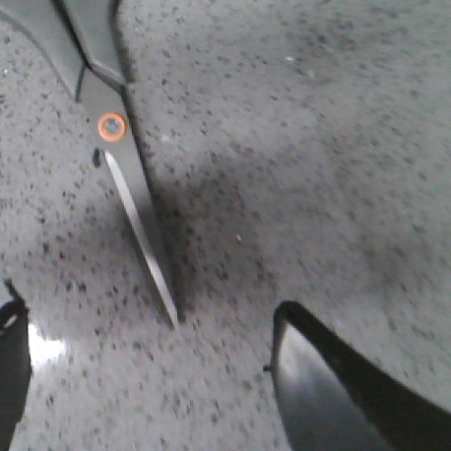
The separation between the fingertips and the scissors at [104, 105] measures 10.4 cm.
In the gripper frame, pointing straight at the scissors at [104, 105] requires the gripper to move up.
